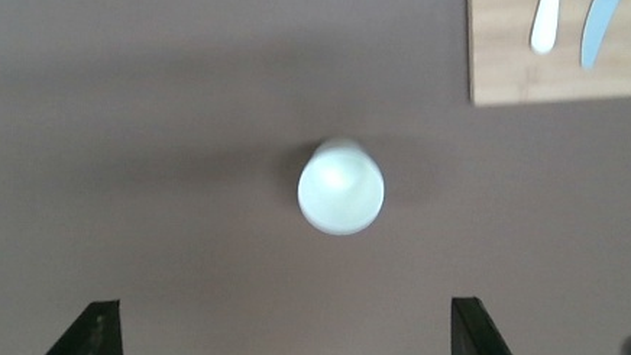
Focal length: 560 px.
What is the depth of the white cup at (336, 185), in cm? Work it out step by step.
Actual span ≈ 8.0 cm
Opposite edges: (310, 159), (372, 221)
Span in pixels = √((372 - 310)² + (221 - 159)²) = 88 px
Depth = focal length × actual span / span in pixels = 560 × 8.0 / 88 = 50.9 cm
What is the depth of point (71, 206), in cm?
59.4
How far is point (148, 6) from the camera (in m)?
0.55
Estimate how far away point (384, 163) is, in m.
0.58
